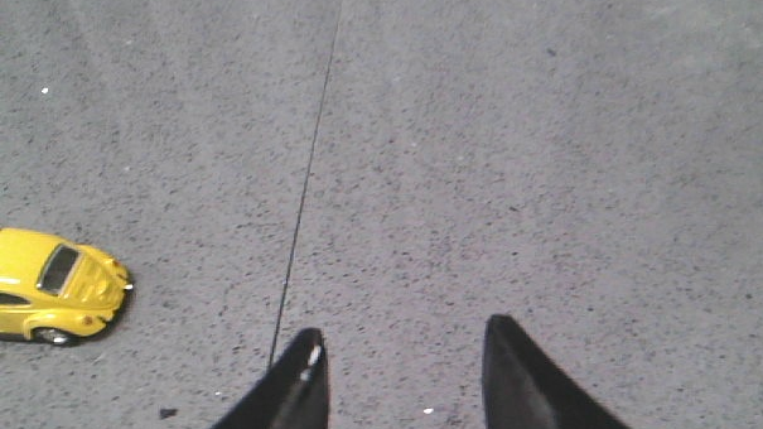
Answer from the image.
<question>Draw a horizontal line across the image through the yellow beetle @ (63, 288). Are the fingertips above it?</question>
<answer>no</answer>
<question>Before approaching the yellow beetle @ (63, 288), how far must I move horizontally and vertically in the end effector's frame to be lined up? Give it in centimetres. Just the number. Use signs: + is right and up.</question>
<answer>(-15.6, -6.6)</answer>
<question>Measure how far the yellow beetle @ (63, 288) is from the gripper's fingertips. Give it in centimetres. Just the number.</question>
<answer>22.8</answer>
